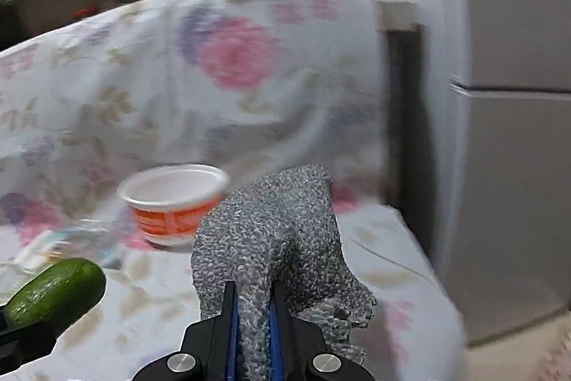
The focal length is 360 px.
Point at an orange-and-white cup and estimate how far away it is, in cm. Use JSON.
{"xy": [175, 219], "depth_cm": 42.7}
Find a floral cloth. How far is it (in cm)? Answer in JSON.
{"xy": [252, 76], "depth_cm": 47.5}
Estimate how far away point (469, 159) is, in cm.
46.7
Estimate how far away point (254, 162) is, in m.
0.52
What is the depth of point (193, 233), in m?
0.45
